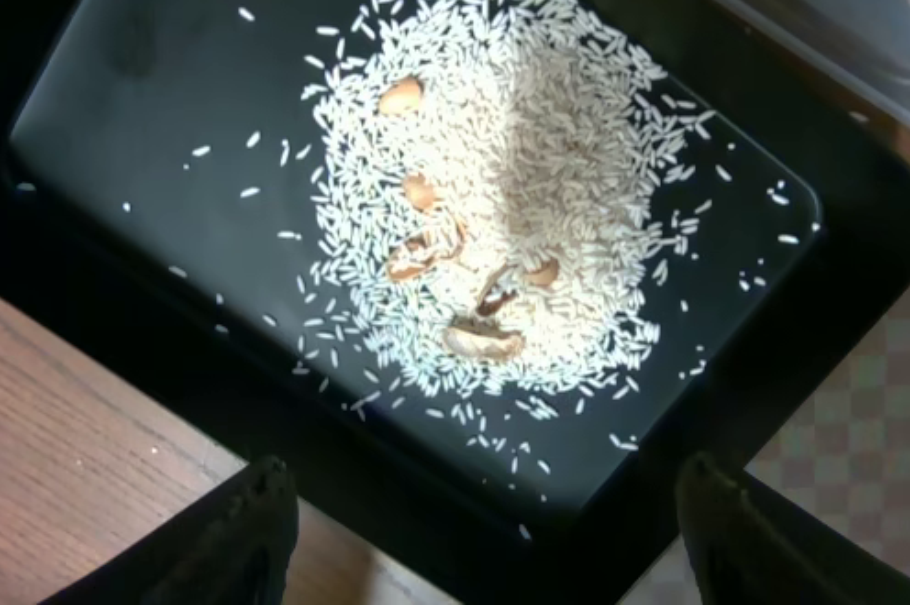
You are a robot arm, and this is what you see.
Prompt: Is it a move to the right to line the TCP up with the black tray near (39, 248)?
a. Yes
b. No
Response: b.

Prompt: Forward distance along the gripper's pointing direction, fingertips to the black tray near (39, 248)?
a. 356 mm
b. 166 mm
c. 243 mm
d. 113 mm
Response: d.

